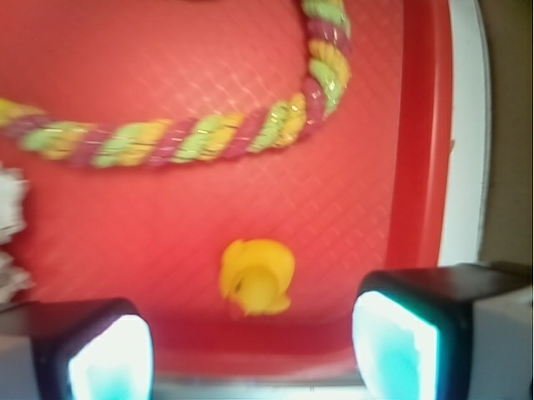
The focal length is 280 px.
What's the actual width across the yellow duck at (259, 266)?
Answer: Something like 3.1 cm.
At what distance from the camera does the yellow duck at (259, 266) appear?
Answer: 11.2 cm from the camera.
